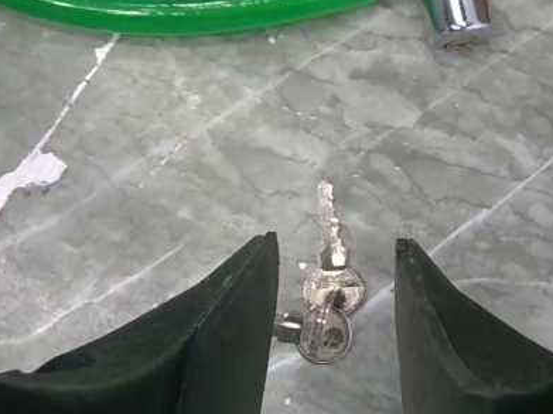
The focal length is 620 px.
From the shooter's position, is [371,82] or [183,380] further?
[371,82]

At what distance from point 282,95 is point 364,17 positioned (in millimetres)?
39

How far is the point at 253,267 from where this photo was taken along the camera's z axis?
0.396 feet

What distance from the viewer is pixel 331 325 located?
203 millimetres

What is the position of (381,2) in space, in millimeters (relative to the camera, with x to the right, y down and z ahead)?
(36, -70, 204)

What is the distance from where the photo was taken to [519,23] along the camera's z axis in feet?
0.663

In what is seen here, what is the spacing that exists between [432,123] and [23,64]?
0.444ft

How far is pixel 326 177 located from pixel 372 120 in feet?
0.081

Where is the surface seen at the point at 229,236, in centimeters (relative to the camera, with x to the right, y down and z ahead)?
(-1.5, 0.9, 20.5)

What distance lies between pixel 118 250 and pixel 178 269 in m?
0.020

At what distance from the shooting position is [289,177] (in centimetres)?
20.5

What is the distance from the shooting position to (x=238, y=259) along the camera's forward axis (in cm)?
12.7

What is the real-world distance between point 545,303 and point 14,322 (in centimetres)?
17.4

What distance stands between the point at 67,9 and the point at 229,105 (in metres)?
0.057

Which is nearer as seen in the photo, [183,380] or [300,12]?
[183,380]

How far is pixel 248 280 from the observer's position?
11.3cm

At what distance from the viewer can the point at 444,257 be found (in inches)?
7.99

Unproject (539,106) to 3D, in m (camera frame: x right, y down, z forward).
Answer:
(0.091, -0.035, 0.202)

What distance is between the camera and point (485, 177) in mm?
202

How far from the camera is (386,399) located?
8.00 inches
